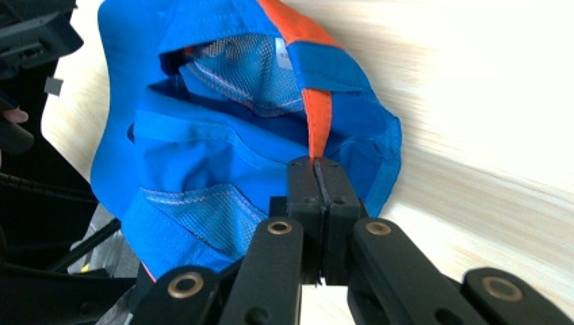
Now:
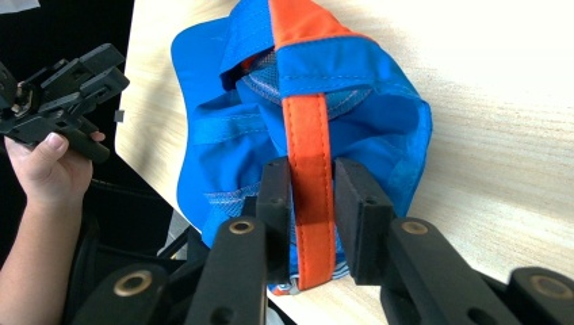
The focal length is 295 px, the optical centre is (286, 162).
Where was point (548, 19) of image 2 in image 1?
out of view
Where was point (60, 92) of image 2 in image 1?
out of view
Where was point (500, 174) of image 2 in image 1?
out of view
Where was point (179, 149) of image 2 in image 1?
hidden
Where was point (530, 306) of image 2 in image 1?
on the gripper
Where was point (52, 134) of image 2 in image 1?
out of view
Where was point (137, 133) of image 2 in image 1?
[83, 116]
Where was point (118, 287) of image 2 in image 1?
on the gripper
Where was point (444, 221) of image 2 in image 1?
out of view
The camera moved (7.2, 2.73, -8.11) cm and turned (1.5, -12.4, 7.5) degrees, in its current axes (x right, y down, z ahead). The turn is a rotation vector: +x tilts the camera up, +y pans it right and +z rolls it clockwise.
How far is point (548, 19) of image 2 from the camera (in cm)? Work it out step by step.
In image 1: out of view, so can't triangulate
Depth by eye: about 11.3 cm
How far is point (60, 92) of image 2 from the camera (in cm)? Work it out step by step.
In image 1: out of view, so can't triangulate
Depth by eye: about 32.3 cm
